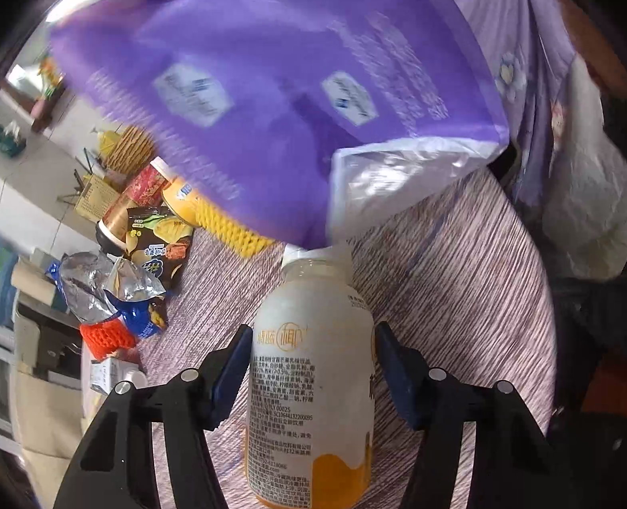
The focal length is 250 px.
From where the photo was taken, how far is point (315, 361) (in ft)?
0.282

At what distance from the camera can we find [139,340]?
0.804ft

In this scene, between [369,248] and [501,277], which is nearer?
[501,277]

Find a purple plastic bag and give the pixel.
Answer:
[253, 116]

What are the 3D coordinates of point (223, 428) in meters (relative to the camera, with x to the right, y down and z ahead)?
(-0.071, 0.136, 0.148)

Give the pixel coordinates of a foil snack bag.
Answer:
(101, 288)

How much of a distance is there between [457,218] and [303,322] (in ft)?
0.404

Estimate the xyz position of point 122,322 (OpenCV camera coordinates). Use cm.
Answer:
(-25.4, 8.8, 24.4)

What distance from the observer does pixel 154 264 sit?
0.241m

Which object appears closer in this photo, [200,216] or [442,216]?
[442,216]

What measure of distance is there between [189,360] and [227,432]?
78 mm

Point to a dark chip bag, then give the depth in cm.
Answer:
(161, 244), 25.8 cm

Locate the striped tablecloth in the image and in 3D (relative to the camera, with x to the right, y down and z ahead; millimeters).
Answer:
(453, 296), at (82, 24, 126)

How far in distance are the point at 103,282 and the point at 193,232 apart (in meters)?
0.130

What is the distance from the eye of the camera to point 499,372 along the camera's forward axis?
0.094 meters

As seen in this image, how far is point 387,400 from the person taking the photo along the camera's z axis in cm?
11.6

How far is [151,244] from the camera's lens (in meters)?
0.255

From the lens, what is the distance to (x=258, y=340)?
0.326 feet

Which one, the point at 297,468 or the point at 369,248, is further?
the point at 369,248

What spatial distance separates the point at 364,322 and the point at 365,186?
0.197 feet

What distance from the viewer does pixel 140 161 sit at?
528 millimetres
